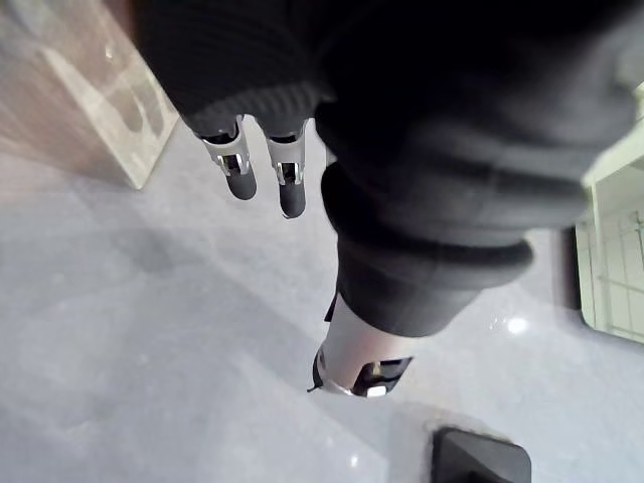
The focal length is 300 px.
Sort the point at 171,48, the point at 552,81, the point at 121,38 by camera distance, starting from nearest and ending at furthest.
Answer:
the point at 552,81 < the point at 171,48 < the point at 121,38

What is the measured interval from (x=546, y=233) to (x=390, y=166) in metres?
0.222

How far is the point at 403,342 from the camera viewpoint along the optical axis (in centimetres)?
6.5

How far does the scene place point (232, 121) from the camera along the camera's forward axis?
87mm

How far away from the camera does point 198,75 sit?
0.063 m

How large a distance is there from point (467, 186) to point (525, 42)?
17 millimetres

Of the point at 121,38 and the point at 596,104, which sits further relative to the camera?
the point at 121,38

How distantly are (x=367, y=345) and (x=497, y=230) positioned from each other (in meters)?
0.037

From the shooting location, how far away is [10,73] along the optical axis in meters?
0.097

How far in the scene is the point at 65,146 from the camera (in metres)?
0.133

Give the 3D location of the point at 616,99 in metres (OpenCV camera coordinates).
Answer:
(0.040, -0.021, 0.041)

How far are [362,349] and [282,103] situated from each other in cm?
5.8

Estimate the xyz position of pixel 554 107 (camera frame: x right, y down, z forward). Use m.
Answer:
(0.029, -0.019, 0.039)

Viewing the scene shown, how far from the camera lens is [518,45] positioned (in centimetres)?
3.6

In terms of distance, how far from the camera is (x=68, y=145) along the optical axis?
0.132 metres

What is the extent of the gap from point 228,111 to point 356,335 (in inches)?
2.45

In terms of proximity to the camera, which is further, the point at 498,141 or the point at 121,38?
the point at 121,38

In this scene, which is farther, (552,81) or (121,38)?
(121,38)

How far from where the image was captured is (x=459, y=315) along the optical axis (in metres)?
0.178

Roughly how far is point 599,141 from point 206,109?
0.254 ft

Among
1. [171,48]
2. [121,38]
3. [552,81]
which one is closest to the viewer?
[552,81]

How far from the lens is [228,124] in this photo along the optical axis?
88 mm

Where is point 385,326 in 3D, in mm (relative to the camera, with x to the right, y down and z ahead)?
(11, 15, 62)
